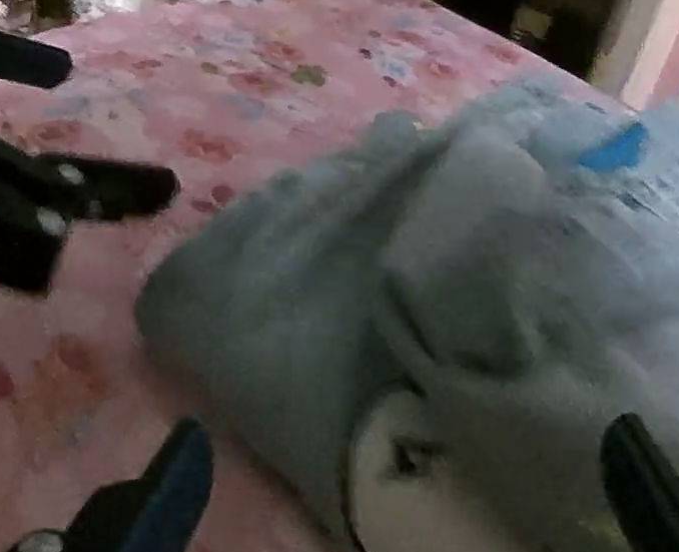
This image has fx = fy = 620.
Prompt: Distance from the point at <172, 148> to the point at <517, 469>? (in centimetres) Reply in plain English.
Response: It's about 25.0 centimeters.

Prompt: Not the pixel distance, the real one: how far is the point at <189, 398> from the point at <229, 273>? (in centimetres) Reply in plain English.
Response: Approximately 4.8 centimeters.

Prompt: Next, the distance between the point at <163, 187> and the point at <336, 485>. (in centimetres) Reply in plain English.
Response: Estimated: 10.5 centimeters.

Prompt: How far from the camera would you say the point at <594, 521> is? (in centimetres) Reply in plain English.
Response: Its depth is about 13.8 centimeters.

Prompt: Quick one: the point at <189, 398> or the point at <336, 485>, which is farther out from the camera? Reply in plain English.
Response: The point at <189, 398> is farther.

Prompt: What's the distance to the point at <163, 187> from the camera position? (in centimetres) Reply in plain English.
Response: The camera is 19.0 centimeters from the point at <163, 187>.

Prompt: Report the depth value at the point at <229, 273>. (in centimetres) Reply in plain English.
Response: The camera is 20.5 centimeters from the point at <229, 273>.

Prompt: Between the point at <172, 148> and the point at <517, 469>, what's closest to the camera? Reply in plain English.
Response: It looks like the point at <517, 469> is nearer.

